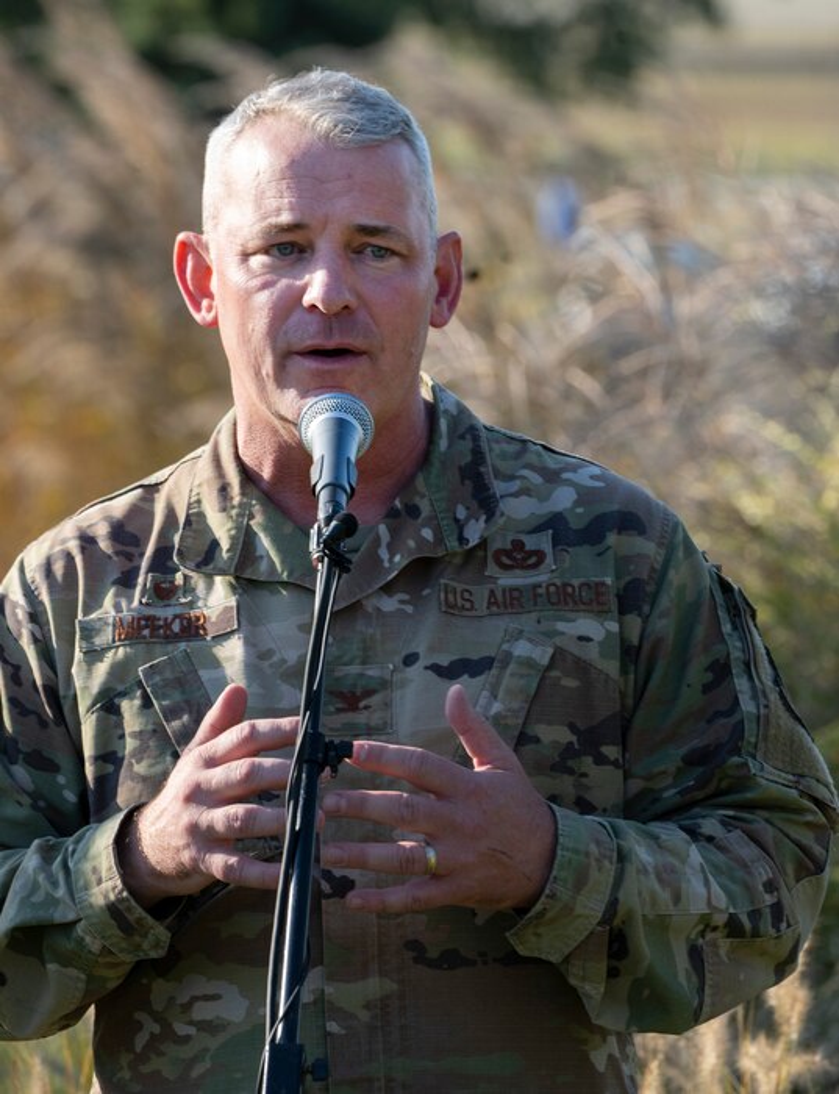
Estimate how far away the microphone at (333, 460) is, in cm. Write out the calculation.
Edges: (319, 395), (344, 513)
Actual size parallel to the image plane: about 16.2 cm
Size in pixels = sqrt((344 - 319)^2 + (513 - 395)^2) = 121 px
Focal length: about 3790 px
Depth = focal length * actual size / size in pixels = 3790 * 16.2 / 121 = 507.4 cm
